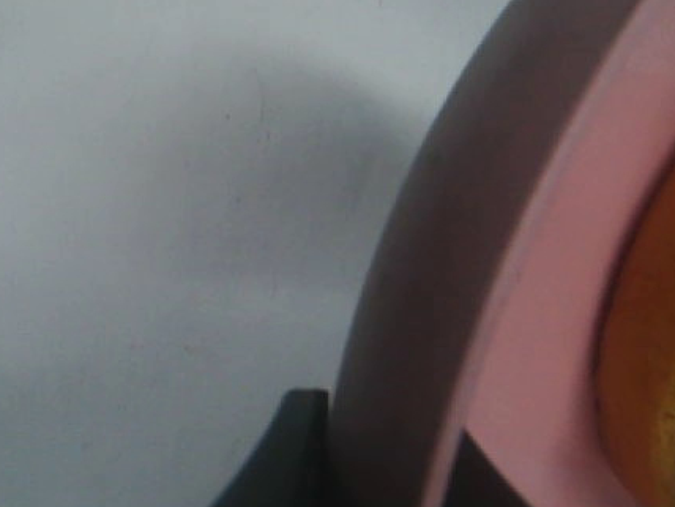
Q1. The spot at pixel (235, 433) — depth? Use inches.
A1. 12.9 inches

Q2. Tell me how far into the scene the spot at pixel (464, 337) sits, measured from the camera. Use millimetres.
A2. 76 millimetres

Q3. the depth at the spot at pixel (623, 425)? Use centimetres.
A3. 14.8 centimetres

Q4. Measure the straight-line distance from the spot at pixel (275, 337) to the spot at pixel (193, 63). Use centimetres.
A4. 11.7 centimetres

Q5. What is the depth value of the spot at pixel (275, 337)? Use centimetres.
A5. 32.8 centimetres

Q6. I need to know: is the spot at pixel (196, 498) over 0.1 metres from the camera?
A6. Yes

